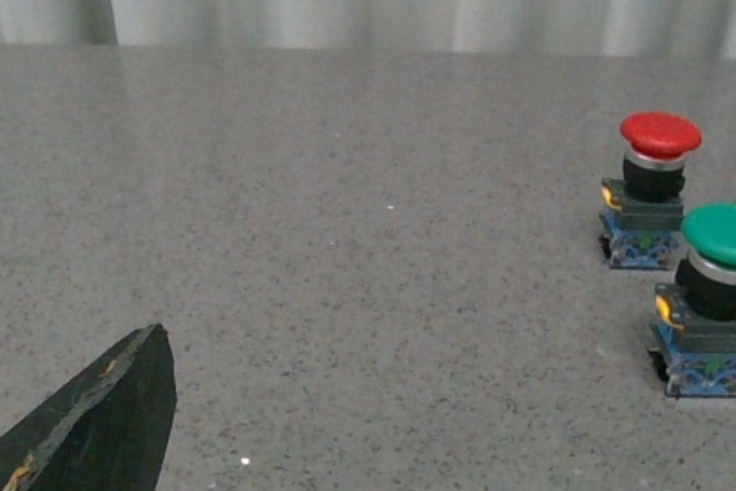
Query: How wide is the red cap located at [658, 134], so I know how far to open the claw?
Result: 3.6 cm.
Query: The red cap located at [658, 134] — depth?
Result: 35.0 cm.
